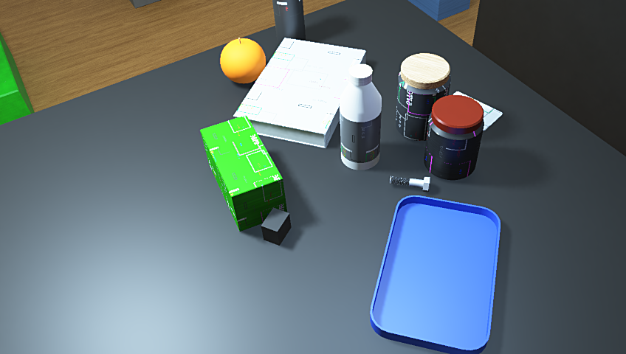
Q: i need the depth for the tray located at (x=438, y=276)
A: roughly 28.6 inches
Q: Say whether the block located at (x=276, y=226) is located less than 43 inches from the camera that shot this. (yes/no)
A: yes
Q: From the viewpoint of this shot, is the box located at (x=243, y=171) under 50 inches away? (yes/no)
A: yes
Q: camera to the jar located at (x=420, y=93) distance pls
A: roughly 32.4 inches
